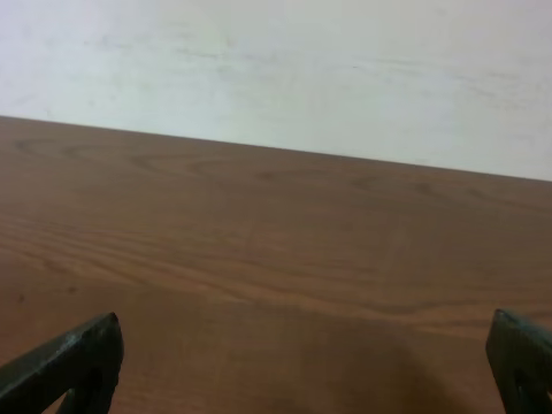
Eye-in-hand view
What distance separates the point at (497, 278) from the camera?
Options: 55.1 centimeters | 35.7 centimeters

35.7 centimeters

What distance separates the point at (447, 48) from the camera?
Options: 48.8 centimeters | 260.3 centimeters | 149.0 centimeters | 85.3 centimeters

48.8 centimeters

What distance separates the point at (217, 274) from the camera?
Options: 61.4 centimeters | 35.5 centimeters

35.5 centimeters

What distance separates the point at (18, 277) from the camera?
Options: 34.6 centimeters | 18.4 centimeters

34.6 centimeters

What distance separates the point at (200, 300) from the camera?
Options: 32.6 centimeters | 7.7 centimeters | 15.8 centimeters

32.6 centimeters

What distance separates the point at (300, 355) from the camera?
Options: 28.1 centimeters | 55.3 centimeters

28.1 centimeters

